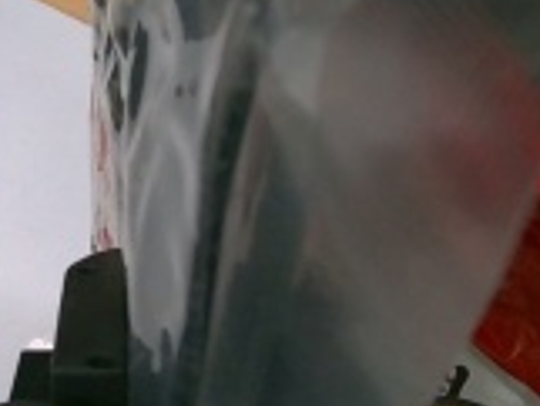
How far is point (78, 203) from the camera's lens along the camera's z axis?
0.41m

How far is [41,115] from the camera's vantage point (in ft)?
1.51

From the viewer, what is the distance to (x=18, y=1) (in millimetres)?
559

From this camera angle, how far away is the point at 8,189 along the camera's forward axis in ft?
1.34

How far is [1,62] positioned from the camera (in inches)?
19.60

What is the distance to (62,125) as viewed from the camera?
0.46 meters

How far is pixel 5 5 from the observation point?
554 mm
